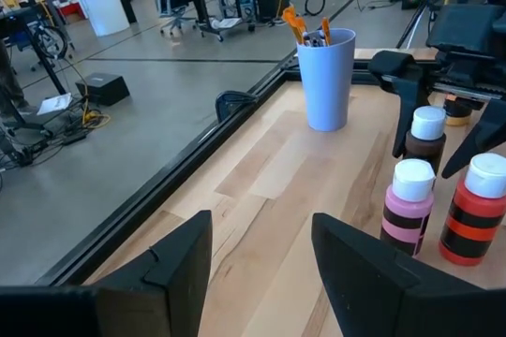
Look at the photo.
[request] Moving the pink bottle at x=409, y=208 which way, right or left, would make it more off-centre in the picture?
[reply] right
[request] Trimming the picture strip by strip from its bottom, does the red bottle at x=477, y=210 survive longer than the brown bottle at x=424, y=139?
[reply] no
[request] If pixels are streamed from the bottom row upward, does the pink bottle at x=409, y=208 arrive before the brown bottle at x=424, y=139?
[reply] yes
[request] Would a sideways shift to the camera's left take the gripper toward or away from the red bottle at x=477, y=210?
[reply] away from
